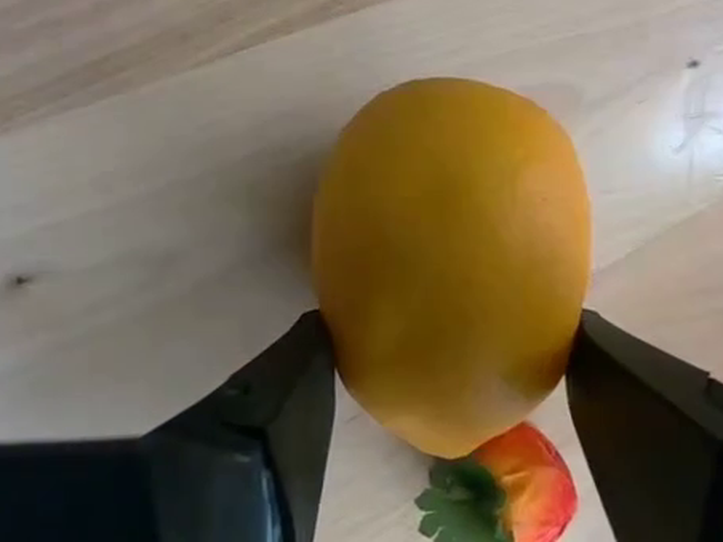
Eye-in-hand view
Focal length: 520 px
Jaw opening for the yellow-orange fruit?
5.0 cm
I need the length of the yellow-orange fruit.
7.1 cm
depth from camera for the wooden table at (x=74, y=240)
11.8 cm
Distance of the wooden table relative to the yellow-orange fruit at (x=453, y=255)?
8.9 cm
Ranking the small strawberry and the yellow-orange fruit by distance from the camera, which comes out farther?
the small strawberry
